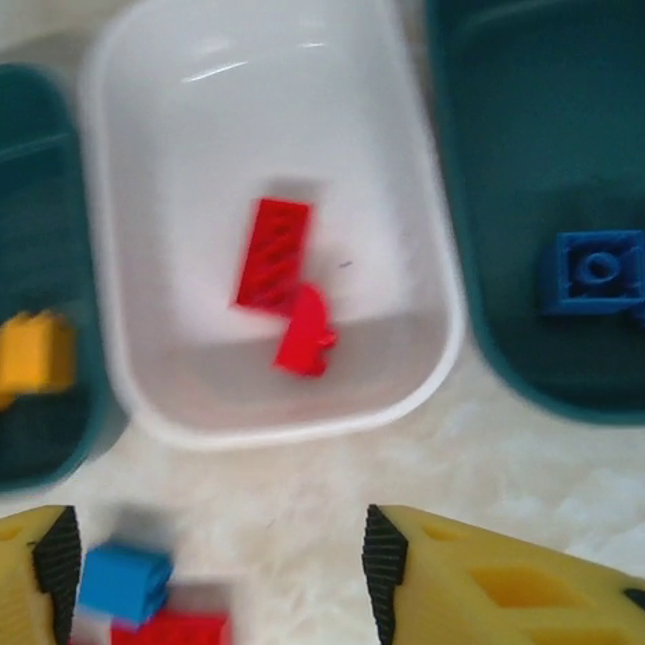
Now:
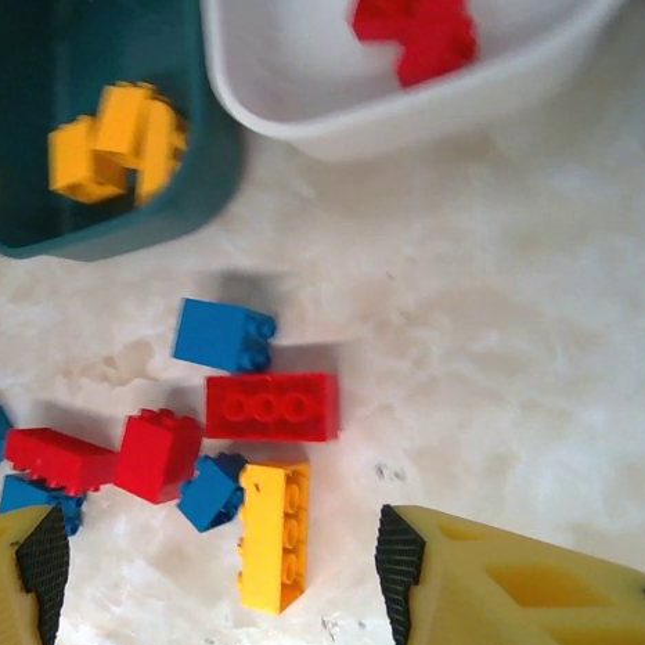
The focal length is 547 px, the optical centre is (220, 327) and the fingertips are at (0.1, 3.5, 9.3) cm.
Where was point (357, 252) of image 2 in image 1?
[242, 498]
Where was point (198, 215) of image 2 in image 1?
[96, 449]
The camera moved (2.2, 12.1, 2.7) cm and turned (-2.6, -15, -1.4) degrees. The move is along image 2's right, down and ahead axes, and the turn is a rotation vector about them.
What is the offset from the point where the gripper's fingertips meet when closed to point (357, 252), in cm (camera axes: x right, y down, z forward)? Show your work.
Match in image 1: (242, 498)
Lens distortion: small
Without the rotation = (242, 498) rotated by (2.6, 15, 1.4) degrees = (385, 480)
Disparity in y = 480 - 252 = 228 px
Pixels from centre = 480 - 327 = 153 px
Depth = (focal length × move down - pixels from centre × move ahead) / disparity = (547 × 12.1 - 153 × 2.7) / 228 = (6618.7 - 413.1) / 228 = 6205.6 / 228 = 27.2 cm
Right of the camera = (x - centre x) × depth / focal length = (357 - 220) × 27.2 / 547 = 6.8 cm
Down from the camera = (y - centre y) × depth / focal length = (252 - 327) × 27.2 / 547 = -3.7 cm
From the fingertips = (right, down, depth) - fingertips = (6.8, -3.7, 27.2) - (0.1, 3.5, 9.3) = (6.7, -7.2, 17.9) cm
Between the fingers? no
